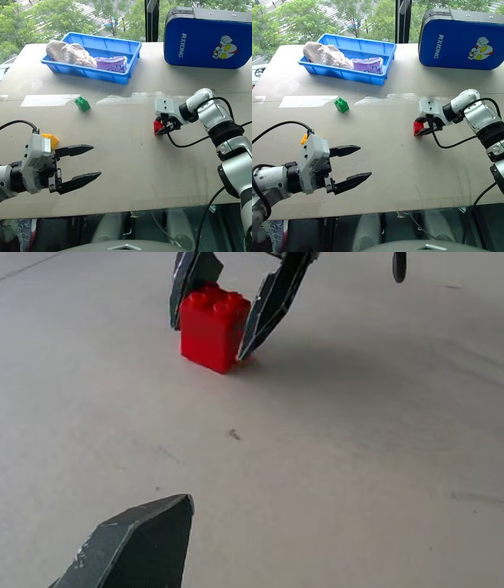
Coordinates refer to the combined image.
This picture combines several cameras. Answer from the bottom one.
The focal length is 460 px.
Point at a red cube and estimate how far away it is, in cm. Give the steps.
Pixel: (214, 326)
Edges: (200, 363), (220, 287)
Apparent span = √((220 - 200)² + (363 - 287)²) = 79 px
Actual span ≈ 4.6 cm
Depth = focal length · actual span / apparent span = 460 · 4.6 / 79 = 26.8 cm
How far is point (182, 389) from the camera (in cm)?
26.3
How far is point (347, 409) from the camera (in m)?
0.273
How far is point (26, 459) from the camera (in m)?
0.215
